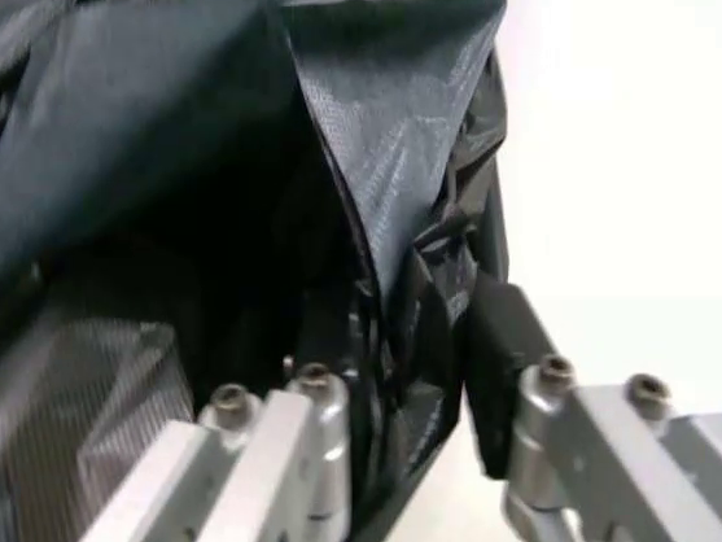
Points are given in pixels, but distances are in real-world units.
Input: Judging from the image, how far is the spot at (653, 90) from the spot at (532, 106)?
Output: As the crow flies, the spot at (653, 90) to the spot at (532, 106) is 8.4 cm.
Input: Depth to the garbage bag near (389, 160), please.
Output: The garbage bag near (389, 160) has a depth from the camera of 10.9 cm.
Input: Find the depth of the spot at (698, 222).
Output: The distance between the camera and the spot at (698, 222) comes out to 30.8 cm.
Input: what depth is the spot at (670, 196) at
Output: The distance from the camera to the spot at (670, 196) is 30.2 cm.
Input: Now find how far the garbage bag near (389, 160) is from the spot at (613, 239).
Output: The distance of the spot at (613, 239) from the garbage bag near (389, 160) is about 26.6 cm.
Input: Under 40 cm from the camera, the spot at (532, 106)? True or false?
Output: True
Input: how far the spot at (701, 179) from the spot at (670, 196)
Output: In the real scene, the spot at (701, 179) and the spot at (670, 196) are separated by 2.3 cm, point to point.
Input: Give me the range from the camera to the spot at (653, 90).
Output: The distance between the lens and the spot at (653, 90) is 28.4 cm.
